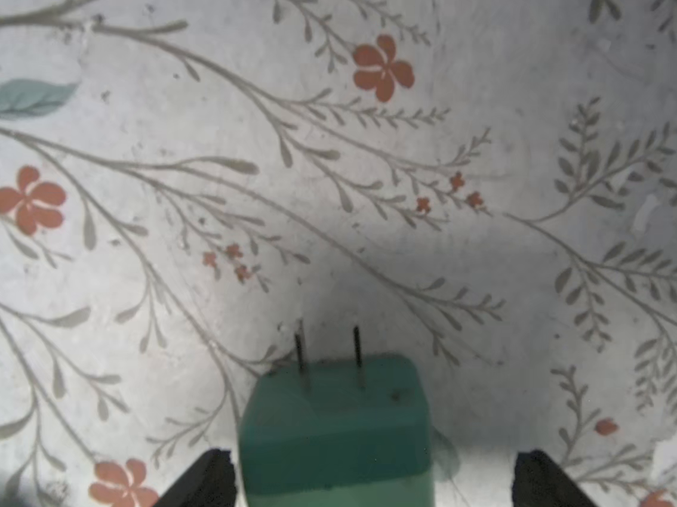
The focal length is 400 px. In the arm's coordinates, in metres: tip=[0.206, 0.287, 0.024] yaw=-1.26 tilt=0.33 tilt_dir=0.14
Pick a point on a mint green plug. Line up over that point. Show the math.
Mint green plug: at (338, 473)
Going straight down, the gripper lands at: (385, 473)
Offset right in the picture ≈ -0.011 m
Offset up in the picture ≈ 0.008 m
Picture right, in the arm's axes = (cos(yaw), sin(yaw)) = (cos(-1.26), sin(-1.26)) = (0.306, -0.952)
Picture up, in the arm's axes = (-sin(yaw), cos(yaw)) = (0.952, 0.306)
Move = offset right × picture right + offset up × picture up = -0.011 × (0.306, -0.952) + 0.008 × (0.952, 0.306) = (0.004, 0.013) m
Target = tip + move = (0.206, 0.287) + (0.004, 0.013) = (0.210, 0.300) m
Length of the move = √(0.004² + 0.013²) = 0.014 m
Lined up to begin with (within 0.02 m)? 0.014 < 0.02, so yes
